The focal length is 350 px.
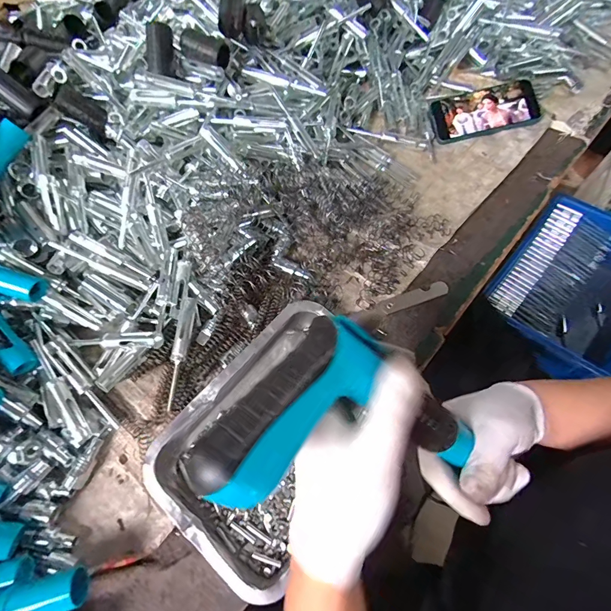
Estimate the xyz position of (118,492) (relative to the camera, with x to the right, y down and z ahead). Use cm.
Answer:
(-20.4, 20.3, 38.3)

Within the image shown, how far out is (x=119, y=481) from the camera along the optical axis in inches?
15.25

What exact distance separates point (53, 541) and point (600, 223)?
1010 millimetres

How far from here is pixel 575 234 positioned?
716 millimetres

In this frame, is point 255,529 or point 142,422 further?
point 142,422

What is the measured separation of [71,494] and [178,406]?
13.6cm

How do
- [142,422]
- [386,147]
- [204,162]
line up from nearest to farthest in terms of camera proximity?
[142,422]
[204,162]
[386,147]

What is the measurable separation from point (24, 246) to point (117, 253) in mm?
105

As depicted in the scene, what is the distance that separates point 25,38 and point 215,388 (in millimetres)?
594

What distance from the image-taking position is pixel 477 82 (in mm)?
582

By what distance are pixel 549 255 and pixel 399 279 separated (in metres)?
0.488

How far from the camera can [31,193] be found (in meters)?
0.476

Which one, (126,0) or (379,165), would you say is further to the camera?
(126,0)

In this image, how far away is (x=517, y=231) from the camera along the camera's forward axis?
0.477m

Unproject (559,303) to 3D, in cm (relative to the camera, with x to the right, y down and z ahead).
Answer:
(54.3, -0.6, 74.2)

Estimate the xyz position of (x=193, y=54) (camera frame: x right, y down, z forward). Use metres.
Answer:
(-0.154, -0.345, 0.468)

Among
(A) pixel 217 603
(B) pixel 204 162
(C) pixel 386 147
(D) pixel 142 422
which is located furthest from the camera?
(C) pixel 386 147

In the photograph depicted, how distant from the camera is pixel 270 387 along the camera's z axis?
170mm

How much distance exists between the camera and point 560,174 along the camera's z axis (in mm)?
512

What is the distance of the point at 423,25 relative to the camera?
553 mm

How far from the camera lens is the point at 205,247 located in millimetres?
470

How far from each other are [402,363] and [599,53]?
2.523 feet

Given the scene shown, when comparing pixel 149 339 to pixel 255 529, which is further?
pixel 149 339
